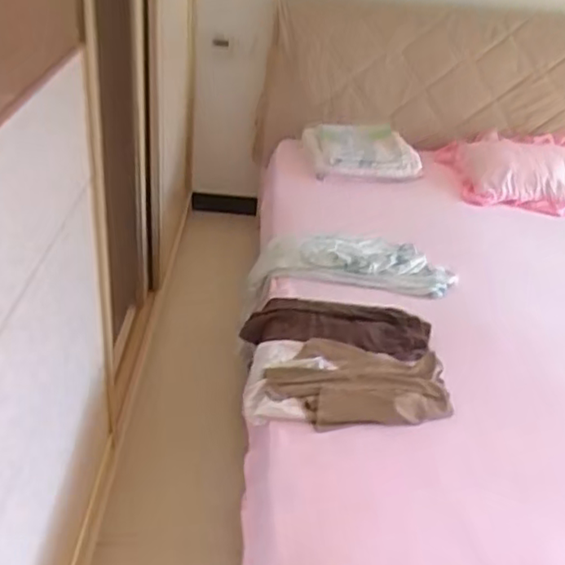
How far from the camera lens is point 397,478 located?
120.3cm

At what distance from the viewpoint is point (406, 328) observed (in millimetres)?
1554

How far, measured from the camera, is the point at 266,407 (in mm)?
1331

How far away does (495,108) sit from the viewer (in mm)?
2637

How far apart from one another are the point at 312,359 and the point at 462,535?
1.541 feet

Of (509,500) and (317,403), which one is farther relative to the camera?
(317,403)

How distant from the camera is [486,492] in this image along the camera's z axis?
1.19 meters

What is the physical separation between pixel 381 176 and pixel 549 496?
54.35 inches

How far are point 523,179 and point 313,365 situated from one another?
1.38 meters

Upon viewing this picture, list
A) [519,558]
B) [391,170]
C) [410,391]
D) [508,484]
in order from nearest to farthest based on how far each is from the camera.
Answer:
[519,558], [508,484], [410,391], [391,170]

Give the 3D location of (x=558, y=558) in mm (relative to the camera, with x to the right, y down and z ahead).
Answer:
(473, 472, 1097)

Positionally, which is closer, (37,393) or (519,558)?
(37,393)

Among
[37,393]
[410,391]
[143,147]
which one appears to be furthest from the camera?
[143,147]

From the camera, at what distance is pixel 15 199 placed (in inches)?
32.27

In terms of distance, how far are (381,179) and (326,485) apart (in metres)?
1.41

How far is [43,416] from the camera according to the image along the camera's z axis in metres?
1.00

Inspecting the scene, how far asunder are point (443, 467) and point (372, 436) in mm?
147

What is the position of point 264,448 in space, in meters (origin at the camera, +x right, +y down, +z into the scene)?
(-0.038, 0.348, 1.323)

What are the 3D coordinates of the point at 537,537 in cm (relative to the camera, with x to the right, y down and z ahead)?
(44.9, 45.0, 112.6)

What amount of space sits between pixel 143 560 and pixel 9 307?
142.2 cm

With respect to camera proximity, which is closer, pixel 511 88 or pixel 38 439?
pixel 38 439

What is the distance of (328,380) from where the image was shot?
4.519 ft

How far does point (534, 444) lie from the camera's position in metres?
1.31
